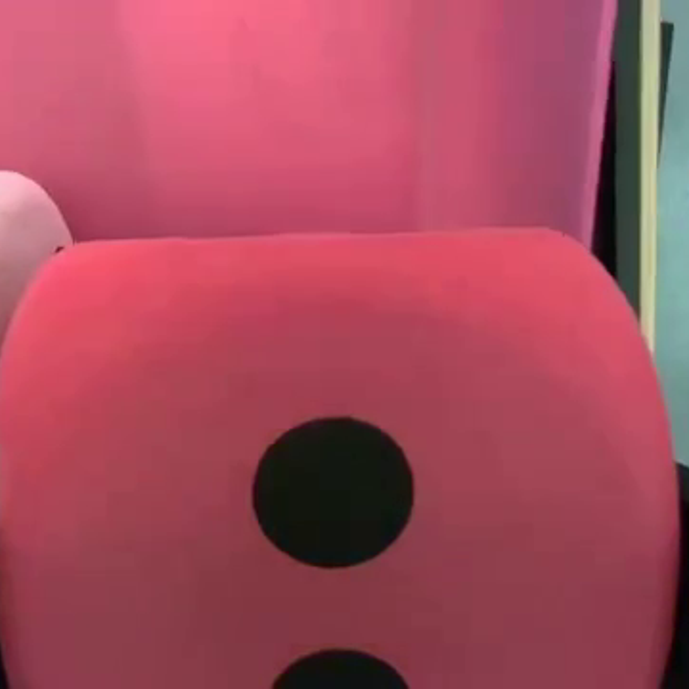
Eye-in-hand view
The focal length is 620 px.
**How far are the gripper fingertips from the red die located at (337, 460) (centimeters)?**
4.3

